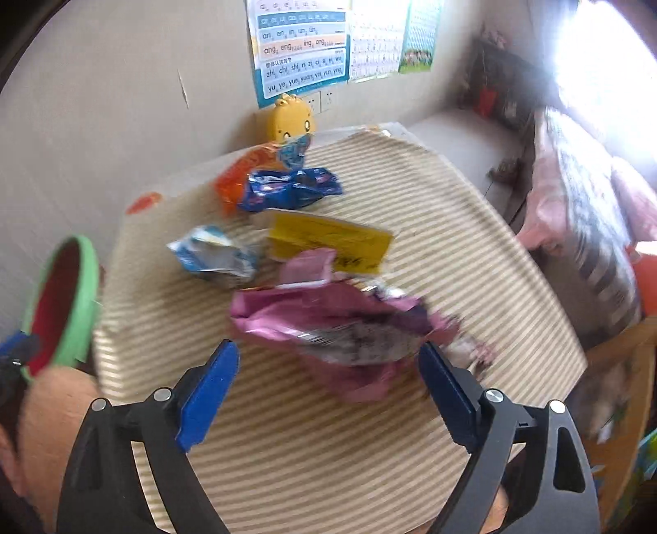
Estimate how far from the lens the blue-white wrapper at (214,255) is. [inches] It's roughly 8.8 in from the lens.
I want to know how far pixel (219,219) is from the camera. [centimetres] Somewhere near 28.5 cm.
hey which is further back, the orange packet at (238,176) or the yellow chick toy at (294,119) Probably the yellow chick toy.
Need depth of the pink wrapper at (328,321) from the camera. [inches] The pink wrapper at (328,321) sits about 6.1 in away.
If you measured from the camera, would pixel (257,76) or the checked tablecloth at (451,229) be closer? The closer one is the checked tablecloth at (451,229).
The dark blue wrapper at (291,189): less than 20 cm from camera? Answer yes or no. No.
